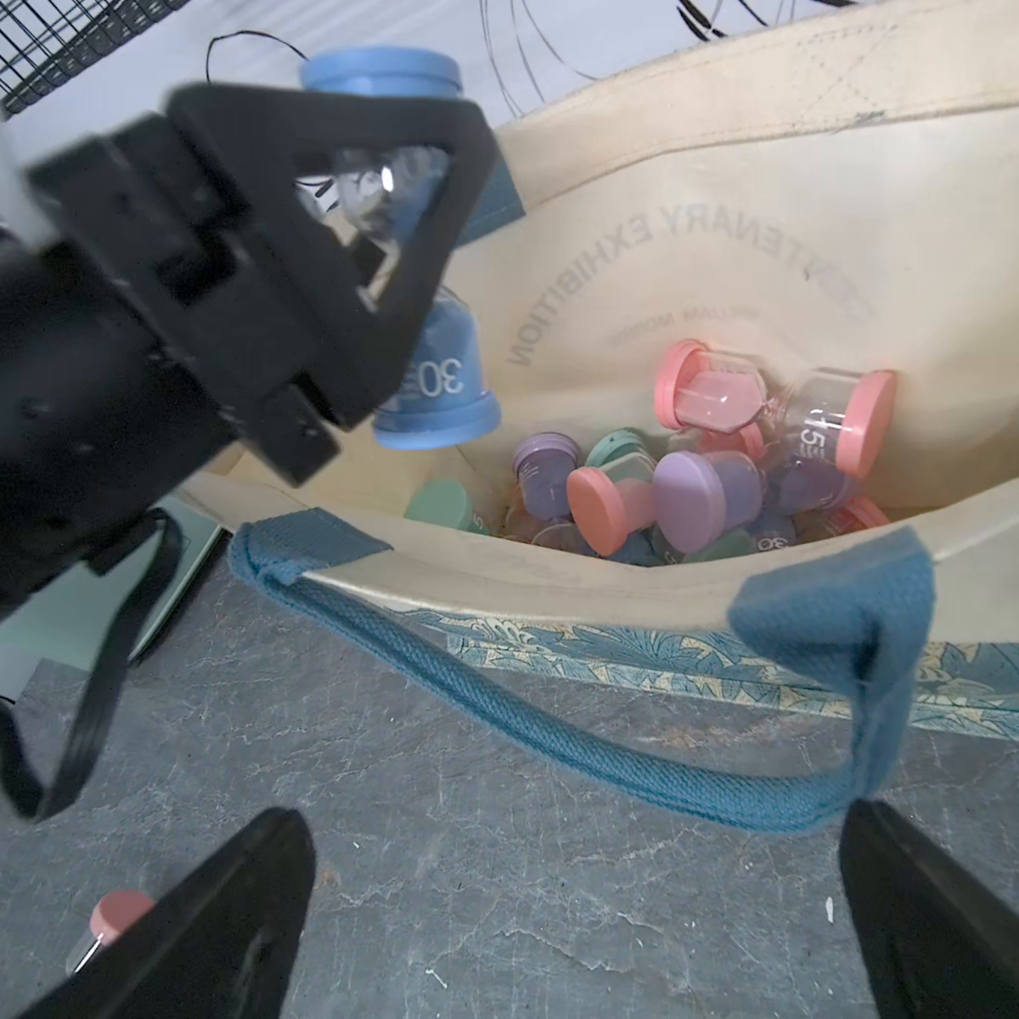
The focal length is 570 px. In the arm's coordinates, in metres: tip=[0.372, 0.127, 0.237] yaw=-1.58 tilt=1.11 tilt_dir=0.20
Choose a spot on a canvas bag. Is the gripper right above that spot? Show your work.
Canvas bag: pixel (1013, 265)
Where the gripper would land: (762, 899)
Gap right in the picture ~ 0.131 m
Gap up in the picture ~ 0.158 m
Picture right, in the arm's axes = (cos(yaw), sin(yaw)) = (cos(-1.58), sin(-1.58)) = (-0.009, -1.000)
Picture up, in the arm's axes = (-sin(yaw), cos(yaw)) = (1.000, -0.009)
Move = gap right * picture right + gap up * picture up = 0.131 * (-0.009, -1.000) + 0.158 * (1.000, -0.009) = (0.157, -0.132) m
Target = tip + move = (0.372, 0.127) + (0.157, -0.132) = (0.529, -0.005) m
Distance to move = sqrt(0.157**2 + (-0.132)**2) = 0.205 m
Lined up (within 0.02 m)? 0.205 >= 0.02, so no
